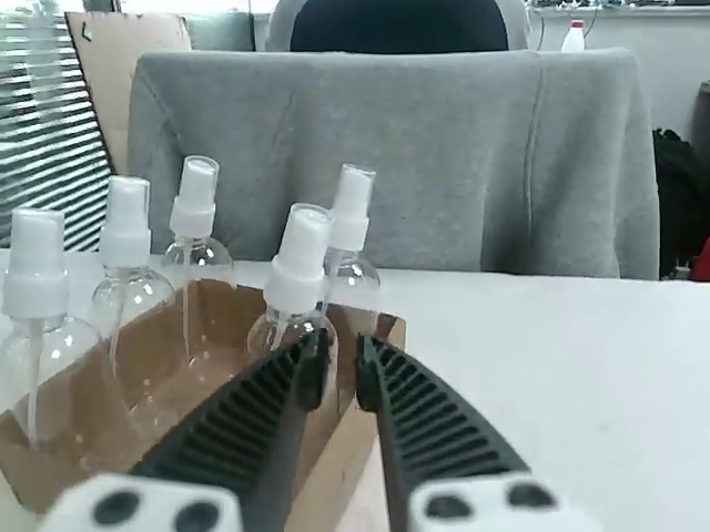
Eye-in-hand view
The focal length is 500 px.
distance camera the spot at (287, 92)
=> Its depth is about 46.1 centimeters.
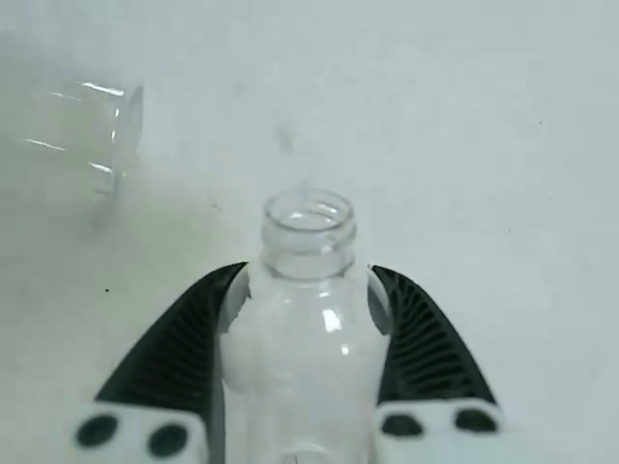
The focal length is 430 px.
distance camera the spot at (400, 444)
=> Its depth is about 7.1 centimeters.
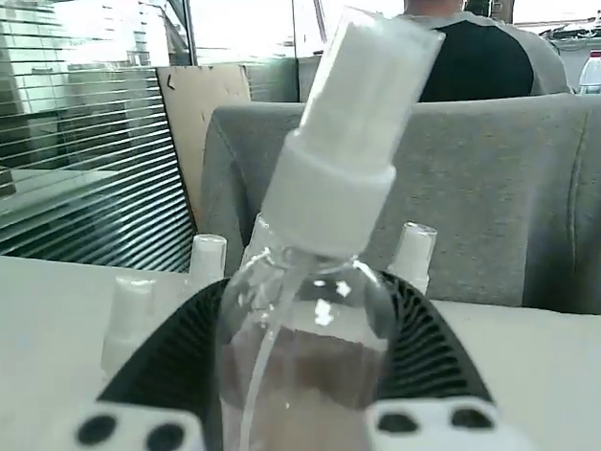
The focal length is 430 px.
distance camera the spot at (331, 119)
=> Its depth is about 7.8 centimeters.
